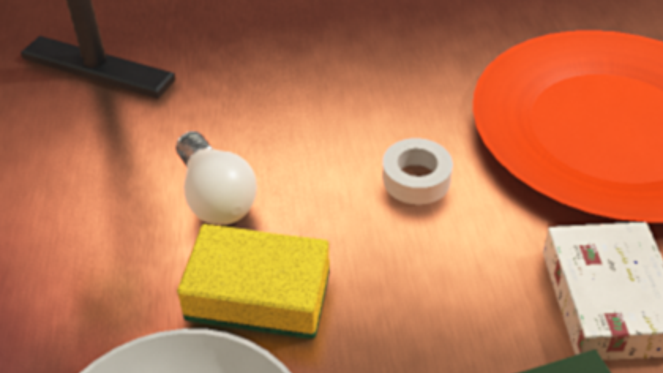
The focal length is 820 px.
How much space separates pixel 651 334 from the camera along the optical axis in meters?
0.528

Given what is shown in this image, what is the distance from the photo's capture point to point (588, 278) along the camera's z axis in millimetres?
556

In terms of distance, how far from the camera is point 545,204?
25.18 inches

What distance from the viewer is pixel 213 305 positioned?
55.2cm

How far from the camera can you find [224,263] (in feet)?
1.848
